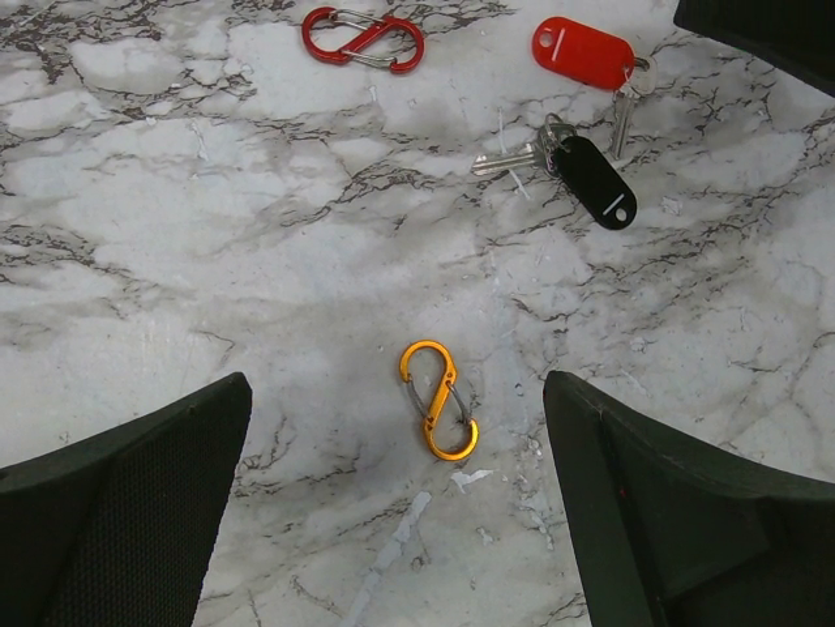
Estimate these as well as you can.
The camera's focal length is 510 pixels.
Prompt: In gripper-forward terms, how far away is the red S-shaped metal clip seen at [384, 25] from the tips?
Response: About 15.3 cm.

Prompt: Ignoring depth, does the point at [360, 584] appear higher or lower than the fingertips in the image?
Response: Lower.

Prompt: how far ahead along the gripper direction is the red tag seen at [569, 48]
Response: About 15.9 cm.

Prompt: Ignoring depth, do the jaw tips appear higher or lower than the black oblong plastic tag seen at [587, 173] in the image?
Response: Lower.

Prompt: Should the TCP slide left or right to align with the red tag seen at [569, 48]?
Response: Right.

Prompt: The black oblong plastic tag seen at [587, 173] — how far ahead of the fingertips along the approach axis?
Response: About 11.4 cm.

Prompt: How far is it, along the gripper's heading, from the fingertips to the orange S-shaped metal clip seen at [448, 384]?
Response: About 3.3 cm.

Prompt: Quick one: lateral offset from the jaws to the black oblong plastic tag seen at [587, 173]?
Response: Right by 8.2 cm.

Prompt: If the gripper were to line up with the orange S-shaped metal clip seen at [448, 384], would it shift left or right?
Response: Right.

